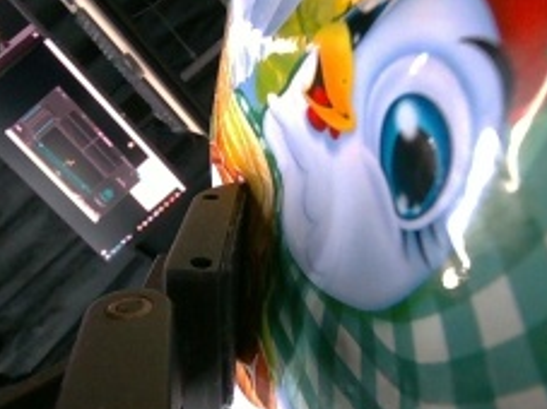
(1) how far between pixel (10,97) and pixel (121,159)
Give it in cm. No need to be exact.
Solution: Roughly 39 centimeters.
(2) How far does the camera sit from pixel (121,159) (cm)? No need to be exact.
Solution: Looks like 177 centimeters.
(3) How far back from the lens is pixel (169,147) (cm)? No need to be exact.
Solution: Somewhere near 202 centimeters.
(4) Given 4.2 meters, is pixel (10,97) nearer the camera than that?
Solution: Yes.
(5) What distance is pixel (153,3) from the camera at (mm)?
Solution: That's 2041 millimeters.
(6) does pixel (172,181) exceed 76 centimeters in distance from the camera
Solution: Yes.
